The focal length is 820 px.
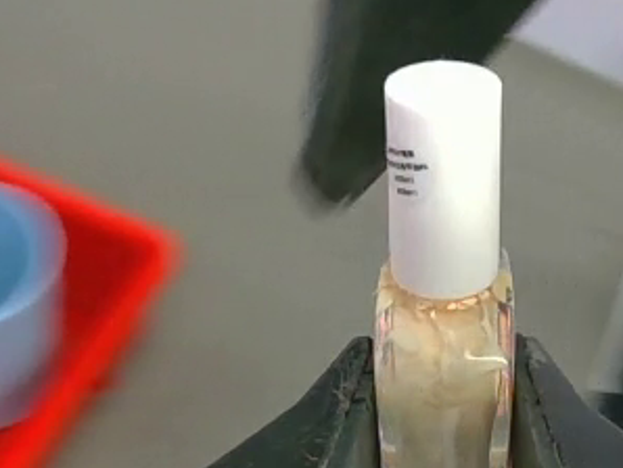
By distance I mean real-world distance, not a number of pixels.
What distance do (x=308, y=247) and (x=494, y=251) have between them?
0.485 metres

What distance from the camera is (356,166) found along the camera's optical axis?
0.146m

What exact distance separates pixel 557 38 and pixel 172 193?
422mm

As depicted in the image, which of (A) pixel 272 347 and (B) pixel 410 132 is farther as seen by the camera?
(A) pixel 272 347

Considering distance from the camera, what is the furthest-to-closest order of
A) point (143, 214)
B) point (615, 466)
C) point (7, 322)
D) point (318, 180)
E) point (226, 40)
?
point (226, 40)
point (143, 214)
point (7, 322)
point (318, 180)
point (615, 466)

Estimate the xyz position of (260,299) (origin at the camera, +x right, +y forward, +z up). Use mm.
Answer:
(-33, 567, -45)

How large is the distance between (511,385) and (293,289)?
18.14 inches

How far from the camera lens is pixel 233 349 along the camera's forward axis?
1.777 ft

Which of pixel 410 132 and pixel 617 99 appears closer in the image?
pixel 410 132

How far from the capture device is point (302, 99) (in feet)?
2.273

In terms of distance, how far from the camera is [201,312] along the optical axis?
0.556 m

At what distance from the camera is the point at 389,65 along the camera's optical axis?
5.53 inches

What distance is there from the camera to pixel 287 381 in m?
0.531

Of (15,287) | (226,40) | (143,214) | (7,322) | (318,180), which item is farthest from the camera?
(226,40)

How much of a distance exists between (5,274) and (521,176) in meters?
0.399

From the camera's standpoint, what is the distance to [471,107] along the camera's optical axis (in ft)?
0.324

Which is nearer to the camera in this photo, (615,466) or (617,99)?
(615,466)

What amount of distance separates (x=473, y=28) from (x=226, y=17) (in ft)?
2.039

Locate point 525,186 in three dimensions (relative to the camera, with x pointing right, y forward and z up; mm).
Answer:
(178, 662, 39)

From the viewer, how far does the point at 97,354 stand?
44.4 centimetres

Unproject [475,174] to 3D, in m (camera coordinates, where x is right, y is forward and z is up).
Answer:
(0.021, 0.103, 0.008)

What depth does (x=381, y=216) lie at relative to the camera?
623 mm

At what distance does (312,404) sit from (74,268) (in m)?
0.443
